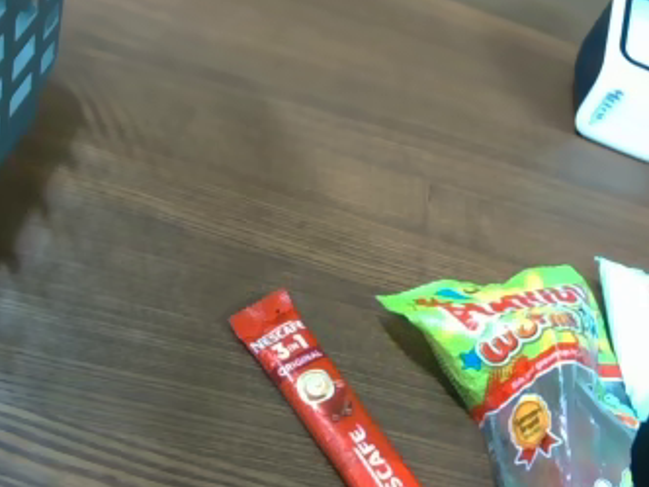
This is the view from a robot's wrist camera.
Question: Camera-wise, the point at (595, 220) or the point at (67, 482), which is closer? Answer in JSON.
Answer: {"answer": "point at (67, 482)"}

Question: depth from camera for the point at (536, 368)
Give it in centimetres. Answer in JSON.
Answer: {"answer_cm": 30}

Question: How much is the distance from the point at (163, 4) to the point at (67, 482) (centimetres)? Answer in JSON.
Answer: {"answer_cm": 36}

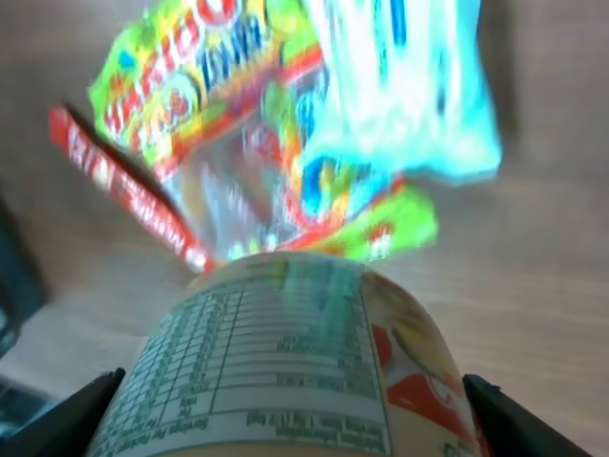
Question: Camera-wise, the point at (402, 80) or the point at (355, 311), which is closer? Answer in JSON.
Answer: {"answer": "point at (355, 311)"}

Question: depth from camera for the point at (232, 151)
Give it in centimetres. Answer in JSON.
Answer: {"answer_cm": 22}

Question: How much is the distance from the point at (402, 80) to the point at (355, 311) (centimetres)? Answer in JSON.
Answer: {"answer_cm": 12}

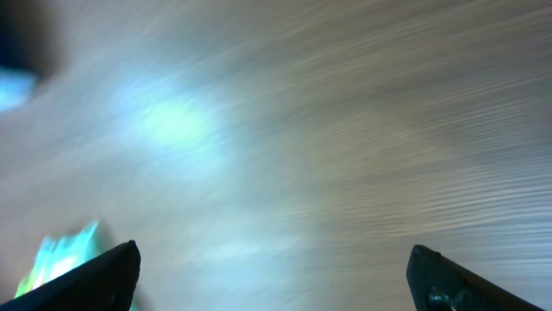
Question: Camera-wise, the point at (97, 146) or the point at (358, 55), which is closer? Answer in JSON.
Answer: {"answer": "point at (358, 55)"}

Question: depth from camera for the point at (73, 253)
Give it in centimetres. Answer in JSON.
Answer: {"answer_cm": 33}

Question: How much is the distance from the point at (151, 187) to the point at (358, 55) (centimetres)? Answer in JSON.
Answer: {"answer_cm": 21}

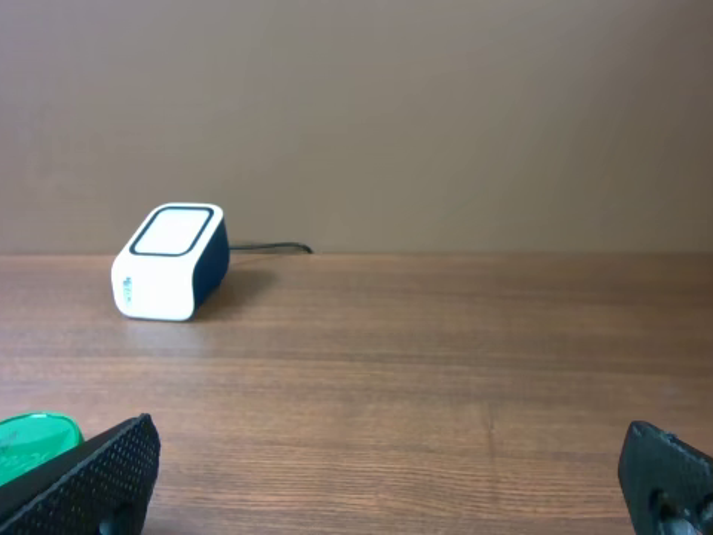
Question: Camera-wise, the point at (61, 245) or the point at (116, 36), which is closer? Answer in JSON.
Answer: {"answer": "point at (116, 36)"}

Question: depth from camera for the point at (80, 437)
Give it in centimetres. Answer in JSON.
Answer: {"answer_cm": 25}

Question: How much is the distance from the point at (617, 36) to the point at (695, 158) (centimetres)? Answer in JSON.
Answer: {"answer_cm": 18}

